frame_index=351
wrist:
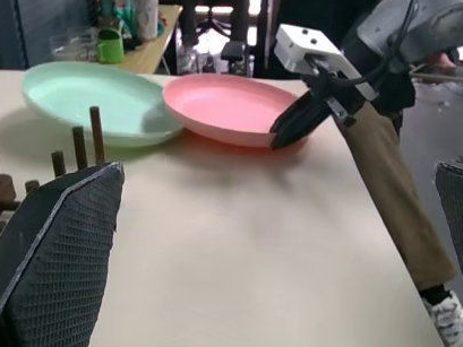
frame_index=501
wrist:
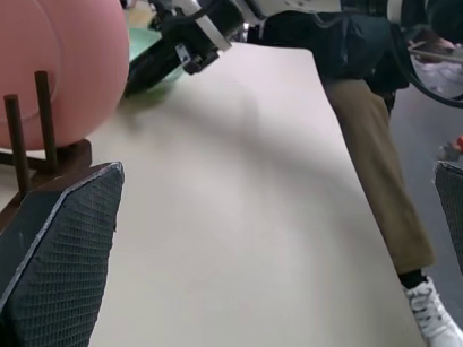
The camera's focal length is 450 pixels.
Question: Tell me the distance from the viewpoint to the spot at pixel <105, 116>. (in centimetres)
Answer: 34.5 cm

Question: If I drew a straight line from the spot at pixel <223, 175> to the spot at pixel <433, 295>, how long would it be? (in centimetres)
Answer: 68.5 cm

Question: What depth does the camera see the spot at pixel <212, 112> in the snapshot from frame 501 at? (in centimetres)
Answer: 48.7 cm

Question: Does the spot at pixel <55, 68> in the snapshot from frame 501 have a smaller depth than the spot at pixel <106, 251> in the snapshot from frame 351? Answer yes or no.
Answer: no

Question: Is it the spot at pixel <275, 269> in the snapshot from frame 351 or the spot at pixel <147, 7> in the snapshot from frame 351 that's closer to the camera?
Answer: the spot at pixel <275, 269> in the snapshot from frame 351

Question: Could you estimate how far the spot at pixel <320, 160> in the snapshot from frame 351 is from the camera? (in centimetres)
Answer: 49.4 cm

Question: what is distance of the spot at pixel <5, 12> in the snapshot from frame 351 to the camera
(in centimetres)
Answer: 103.6 cm

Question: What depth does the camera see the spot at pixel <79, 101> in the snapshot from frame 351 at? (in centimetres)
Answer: 56.6 cm

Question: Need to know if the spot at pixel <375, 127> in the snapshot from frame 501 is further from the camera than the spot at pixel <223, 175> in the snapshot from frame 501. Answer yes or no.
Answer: yes

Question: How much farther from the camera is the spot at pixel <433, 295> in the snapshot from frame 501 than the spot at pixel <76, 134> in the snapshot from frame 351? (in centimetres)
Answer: 51.7 cm

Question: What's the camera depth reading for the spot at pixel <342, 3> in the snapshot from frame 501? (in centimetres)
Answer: 37.8 cm

